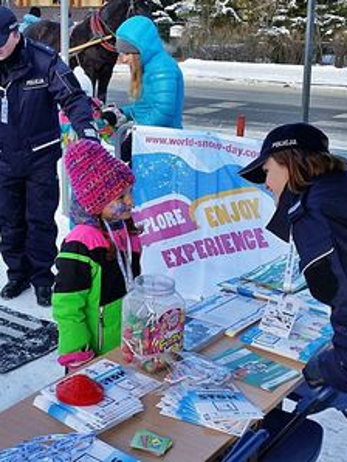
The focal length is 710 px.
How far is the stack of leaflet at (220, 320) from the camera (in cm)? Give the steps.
Edges: (184, 340), (266, 304)
Real size ≈ 37.5 cm
Size in pixels = √((266 − 184)² + (340 − 304)²) = 90 px
Distance from the camera = focal length × real size ÷ size in pixels = 710 × 37.5 ÷ 90 = 295.8 cm
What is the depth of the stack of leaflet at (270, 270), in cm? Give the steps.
Edges: (247, 282), (297, 253)
Real size ≈ 27.3 cm
Size in pixels = √((297 − 247)² + (282 − 253)²) = 58 px
Distance from the camera = focal length × real size ÷ size in pixels = 710 × 27.3 ÷ 58 = 334.2 cm
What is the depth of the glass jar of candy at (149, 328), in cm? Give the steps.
Edges: (155, 274), (152, 371)
Real size ≈ 34.2 cm
Size in pixels = √((155 − 152)² + (371 − 274)²) = 97 px
Distance from the camera = focal length × real size ÷ size in pixels = 710 × 34.2 ÷ 97 = 250.3 cm
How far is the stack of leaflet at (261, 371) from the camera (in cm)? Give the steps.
Edges: (212, 358), (300, 375)
Real size ≈ 31.4 cm
Size in pixels = √((300 − 212)² + (375 − 358)²) = 90 px
Distance from the camera = focal length × real size ÷ size in pixels = 710 × 31.4 ÷ 90 = 247.7 cm
